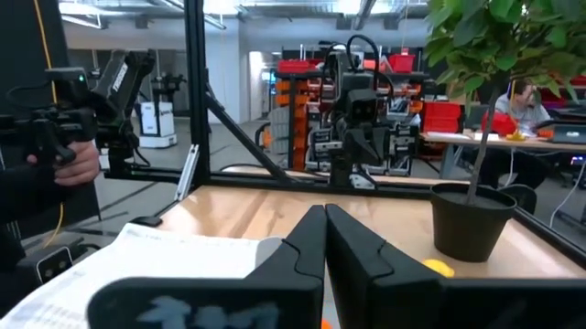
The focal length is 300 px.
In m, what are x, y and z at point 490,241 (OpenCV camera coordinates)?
(0.291, 0.113, 0.434)

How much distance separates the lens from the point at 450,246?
459mm

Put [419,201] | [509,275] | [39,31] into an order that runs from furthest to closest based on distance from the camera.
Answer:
[39,31], [419,201], [509,275]

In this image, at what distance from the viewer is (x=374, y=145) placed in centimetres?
48.3

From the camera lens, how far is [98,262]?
0.382 m

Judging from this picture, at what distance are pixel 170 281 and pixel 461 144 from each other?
2.294 m

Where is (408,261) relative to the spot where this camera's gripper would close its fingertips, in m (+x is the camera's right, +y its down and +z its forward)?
(0.014, 0.002, -0.046)

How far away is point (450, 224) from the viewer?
445mm

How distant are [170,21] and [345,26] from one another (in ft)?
8.686

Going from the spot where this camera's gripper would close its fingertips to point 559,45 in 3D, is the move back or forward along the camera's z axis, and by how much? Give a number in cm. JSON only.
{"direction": "forward", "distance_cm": 19.4}

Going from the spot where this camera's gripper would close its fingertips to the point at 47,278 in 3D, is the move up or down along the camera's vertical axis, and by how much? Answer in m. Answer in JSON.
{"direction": "down", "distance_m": 0.114}

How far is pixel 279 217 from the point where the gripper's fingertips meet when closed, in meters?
0.481

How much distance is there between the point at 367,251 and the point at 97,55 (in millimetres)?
5434

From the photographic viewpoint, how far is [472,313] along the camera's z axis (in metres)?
0.035

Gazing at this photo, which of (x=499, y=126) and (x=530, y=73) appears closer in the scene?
(x=530, y=73)

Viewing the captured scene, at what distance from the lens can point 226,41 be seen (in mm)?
4643

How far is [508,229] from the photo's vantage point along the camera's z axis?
22.05 inches

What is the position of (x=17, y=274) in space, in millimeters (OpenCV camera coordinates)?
(-314, 124, 333)

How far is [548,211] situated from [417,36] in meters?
2.924

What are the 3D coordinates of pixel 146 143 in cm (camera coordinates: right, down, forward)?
(-190.8, -28.2, 379.6)

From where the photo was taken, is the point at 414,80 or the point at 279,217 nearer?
the point at 279,217

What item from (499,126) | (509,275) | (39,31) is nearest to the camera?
(509,275)

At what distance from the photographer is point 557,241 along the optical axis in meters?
0.494

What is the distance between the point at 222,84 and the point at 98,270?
4.694 meters

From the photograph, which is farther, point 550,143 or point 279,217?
point 550,143

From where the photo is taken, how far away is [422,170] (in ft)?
10.227

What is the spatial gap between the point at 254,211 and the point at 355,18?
4704 millimetres
